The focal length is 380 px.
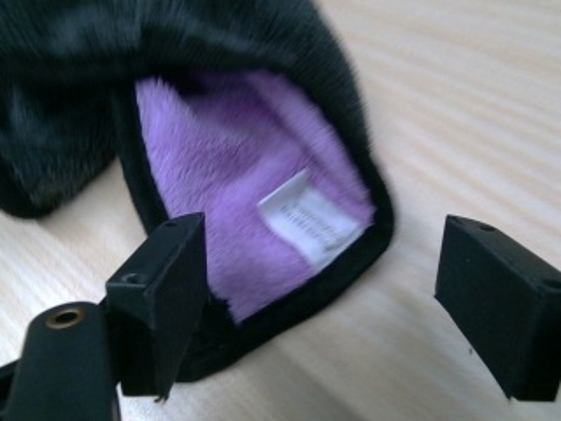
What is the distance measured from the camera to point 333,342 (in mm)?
110

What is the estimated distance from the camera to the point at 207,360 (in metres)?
0.109

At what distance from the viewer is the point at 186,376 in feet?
0.352

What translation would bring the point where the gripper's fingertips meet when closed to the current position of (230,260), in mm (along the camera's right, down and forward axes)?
(-25, 6, 2)

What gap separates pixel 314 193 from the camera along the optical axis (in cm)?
13.3

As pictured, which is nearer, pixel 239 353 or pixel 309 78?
pixel 239 353

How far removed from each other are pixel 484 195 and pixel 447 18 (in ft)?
0.303

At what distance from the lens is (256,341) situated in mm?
110

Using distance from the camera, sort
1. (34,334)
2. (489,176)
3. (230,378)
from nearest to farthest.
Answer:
(34,334) < (230,378) < (489,176)

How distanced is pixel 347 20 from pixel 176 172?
109 millimetres

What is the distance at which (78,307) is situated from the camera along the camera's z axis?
64mm

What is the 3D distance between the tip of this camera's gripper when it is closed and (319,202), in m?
0.022

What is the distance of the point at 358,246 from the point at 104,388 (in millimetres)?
87

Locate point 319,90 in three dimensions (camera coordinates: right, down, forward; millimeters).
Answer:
(14, -43, 138)

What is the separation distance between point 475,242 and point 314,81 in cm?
8.4

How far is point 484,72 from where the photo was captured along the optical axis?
15.4 centimetres

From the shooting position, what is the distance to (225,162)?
0.134 m

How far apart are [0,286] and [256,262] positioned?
3.32 inches

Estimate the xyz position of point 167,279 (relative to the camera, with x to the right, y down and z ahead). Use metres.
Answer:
(-0.020, 0.013, 0.069)

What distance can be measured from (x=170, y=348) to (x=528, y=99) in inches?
6.14

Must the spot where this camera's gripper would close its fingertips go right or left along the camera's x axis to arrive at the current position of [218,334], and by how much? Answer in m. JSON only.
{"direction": "left", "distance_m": 0.028}

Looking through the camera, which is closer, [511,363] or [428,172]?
[511,363]

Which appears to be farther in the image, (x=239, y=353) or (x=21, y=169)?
(x=21, y=169)

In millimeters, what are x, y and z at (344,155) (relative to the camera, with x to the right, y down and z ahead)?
(22, -19, 133)

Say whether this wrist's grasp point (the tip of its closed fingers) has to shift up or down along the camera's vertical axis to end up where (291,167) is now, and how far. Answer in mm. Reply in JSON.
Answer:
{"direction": "up", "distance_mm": 24}

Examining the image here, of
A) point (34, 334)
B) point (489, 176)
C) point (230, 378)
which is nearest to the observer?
point (34, 334)

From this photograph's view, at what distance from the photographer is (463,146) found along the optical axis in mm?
138
